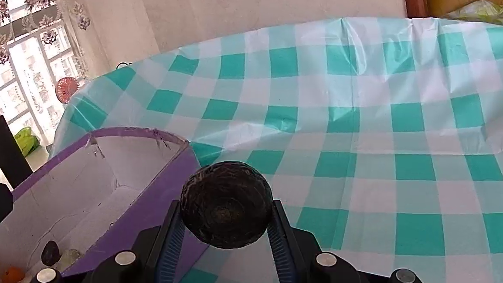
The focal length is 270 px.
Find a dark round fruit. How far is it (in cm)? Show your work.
Pixel: (227, 198)
Opposite edges: (180, 205), (271, 205)
Size in the image = 271 - 180 = 91 px
Actual size ≈ 3.9 cm
Depth = focal length · actual size / size in the image = 270 · 3.9 / 91 = 11.6 cm
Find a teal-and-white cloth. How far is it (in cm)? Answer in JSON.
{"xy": [419, 143], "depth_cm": 32.7}
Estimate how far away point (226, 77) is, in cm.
54.9
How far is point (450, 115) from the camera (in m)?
0.32
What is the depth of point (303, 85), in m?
0.47
